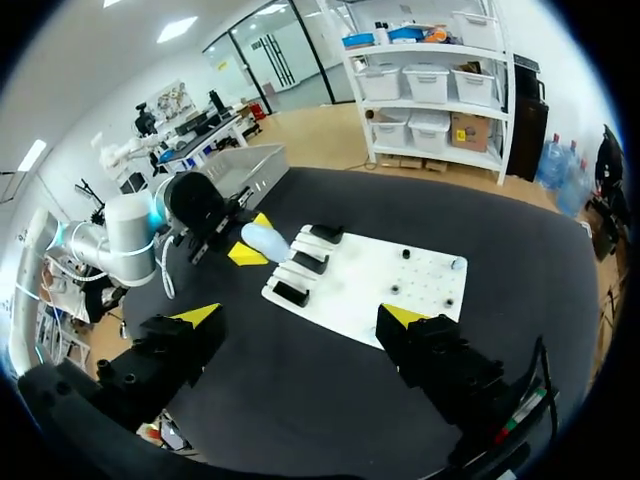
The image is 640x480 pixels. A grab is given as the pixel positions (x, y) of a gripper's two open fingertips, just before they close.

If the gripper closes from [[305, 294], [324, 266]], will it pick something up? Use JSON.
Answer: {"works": false, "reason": "finger_hits_object"}

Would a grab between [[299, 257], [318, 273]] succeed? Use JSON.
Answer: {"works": false, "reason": "finger_hits_object"}

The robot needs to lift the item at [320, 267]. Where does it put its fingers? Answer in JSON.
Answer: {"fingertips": [[307, 277], [320, 256]]}

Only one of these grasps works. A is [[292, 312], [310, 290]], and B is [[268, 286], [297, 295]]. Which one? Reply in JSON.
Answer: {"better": "A", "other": "finger_hits_object"}

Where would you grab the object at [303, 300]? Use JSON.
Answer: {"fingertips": [[288, 309], [302, 286]]}

